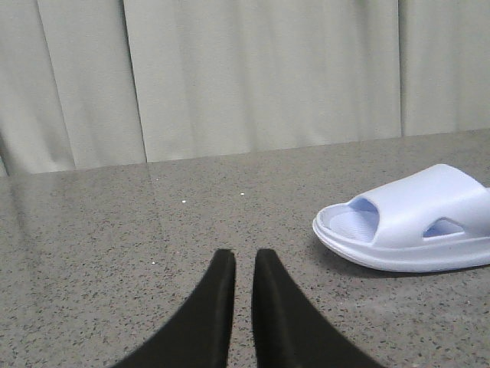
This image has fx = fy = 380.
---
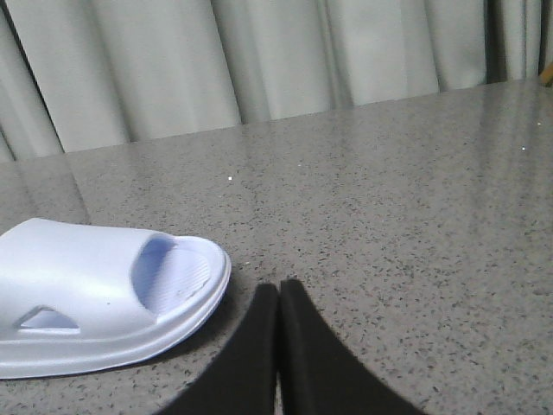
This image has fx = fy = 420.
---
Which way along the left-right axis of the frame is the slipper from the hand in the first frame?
right
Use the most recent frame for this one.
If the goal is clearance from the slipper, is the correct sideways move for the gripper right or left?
right
